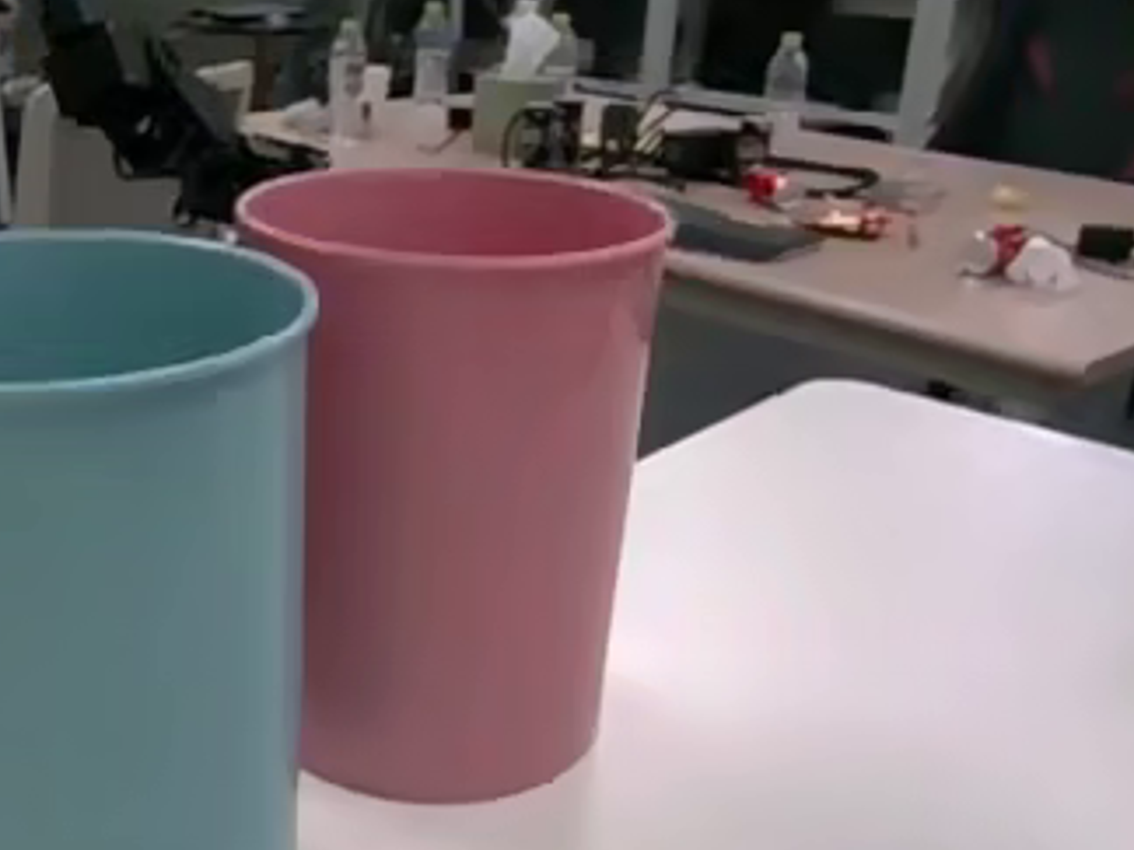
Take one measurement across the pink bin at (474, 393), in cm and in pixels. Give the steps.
Actual span ≈ 26.4 cm
Opposite edges: (453, 173), (453, 799)
Span in pixels = 799 − 173 = 626 px
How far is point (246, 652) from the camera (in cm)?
40.3
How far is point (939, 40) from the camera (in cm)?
630.7
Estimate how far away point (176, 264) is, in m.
0.461
